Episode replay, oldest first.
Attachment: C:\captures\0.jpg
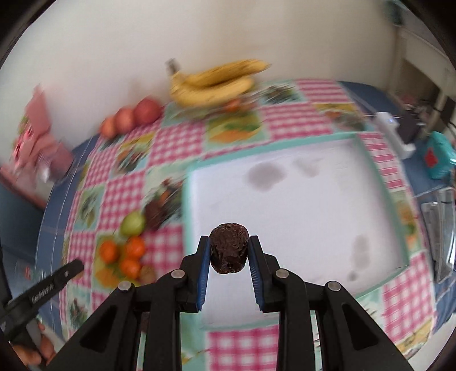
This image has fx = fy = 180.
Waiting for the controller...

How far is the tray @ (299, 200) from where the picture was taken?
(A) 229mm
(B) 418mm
(A) 229mm

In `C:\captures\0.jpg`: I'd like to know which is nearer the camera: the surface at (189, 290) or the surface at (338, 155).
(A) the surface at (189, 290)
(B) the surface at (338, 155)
(A) the surface at (189, 290)

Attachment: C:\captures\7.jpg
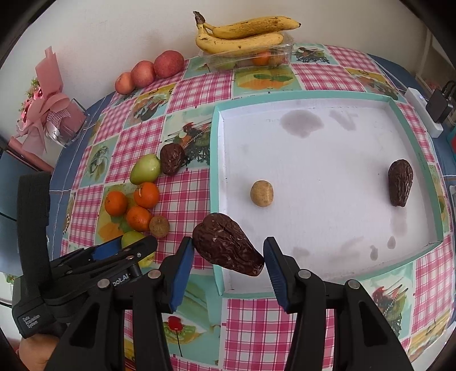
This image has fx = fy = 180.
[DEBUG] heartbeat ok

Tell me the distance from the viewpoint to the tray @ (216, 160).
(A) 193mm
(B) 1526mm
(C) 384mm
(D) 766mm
(A) 193mm

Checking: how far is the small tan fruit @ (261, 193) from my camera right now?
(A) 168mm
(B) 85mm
(A) 168mm

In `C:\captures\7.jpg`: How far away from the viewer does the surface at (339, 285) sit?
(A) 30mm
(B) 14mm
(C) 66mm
(C) 66mm

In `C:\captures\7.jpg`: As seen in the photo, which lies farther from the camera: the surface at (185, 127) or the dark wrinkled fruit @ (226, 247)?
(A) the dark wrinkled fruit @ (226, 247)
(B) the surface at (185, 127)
(B) the surface at (185, 127)

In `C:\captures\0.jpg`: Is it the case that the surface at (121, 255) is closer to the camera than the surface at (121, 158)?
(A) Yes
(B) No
(A) Yes

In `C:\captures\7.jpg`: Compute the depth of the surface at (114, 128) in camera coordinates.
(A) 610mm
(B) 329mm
(B) 329mm

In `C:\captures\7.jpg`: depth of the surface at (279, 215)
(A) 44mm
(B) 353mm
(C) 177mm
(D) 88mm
(C) 177mm

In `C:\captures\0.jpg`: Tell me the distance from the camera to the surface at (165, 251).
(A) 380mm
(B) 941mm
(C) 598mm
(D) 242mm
(D) 242mm

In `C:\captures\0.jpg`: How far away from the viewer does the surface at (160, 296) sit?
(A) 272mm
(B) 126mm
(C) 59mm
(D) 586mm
(C) 59mm

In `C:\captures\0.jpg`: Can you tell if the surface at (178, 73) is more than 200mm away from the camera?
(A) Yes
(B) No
(A) Yes

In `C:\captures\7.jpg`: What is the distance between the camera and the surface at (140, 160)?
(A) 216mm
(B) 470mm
(A) 216mm

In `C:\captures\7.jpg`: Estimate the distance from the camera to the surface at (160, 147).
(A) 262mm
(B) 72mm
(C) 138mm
(A) 262mm

